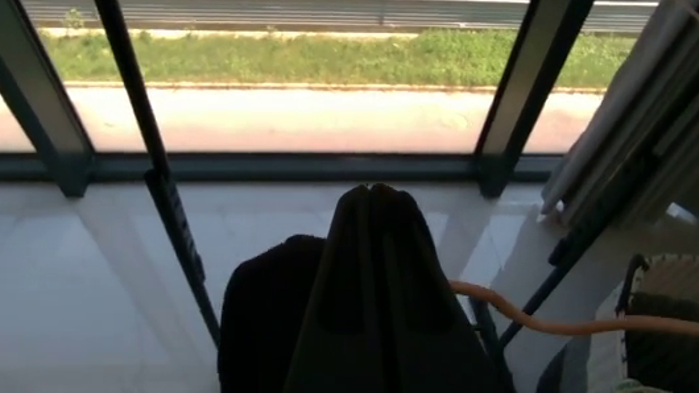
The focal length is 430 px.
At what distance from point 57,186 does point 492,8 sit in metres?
1.287

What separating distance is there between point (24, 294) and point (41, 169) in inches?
15.27

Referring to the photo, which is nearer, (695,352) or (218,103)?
(695,352)

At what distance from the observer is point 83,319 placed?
980 mm

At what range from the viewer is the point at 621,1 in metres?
1.071

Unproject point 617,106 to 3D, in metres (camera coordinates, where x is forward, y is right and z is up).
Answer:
(1.053, 0.636, 0.213)

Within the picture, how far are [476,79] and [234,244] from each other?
2.749 ft

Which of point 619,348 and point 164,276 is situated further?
point 164,276

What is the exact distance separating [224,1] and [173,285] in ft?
2.360

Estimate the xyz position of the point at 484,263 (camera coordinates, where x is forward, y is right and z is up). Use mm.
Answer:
(1208, 375, -186)

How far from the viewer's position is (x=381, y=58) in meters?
1.216

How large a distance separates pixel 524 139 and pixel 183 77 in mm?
954

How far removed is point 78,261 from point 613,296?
120.6 centimetres

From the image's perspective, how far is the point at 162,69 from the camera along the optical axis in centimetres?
118.9

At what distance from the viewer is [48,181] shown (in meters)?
1.219

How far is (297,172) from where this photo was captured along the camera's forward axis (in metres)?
1.305

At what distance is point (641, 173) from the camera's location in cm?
60.6

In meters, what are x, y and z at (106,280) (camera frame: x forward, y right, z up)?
(1.050, -0.610, -0.211)

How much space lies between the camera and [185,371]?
0.941m

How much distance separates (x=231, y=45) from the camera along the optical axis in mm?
1155
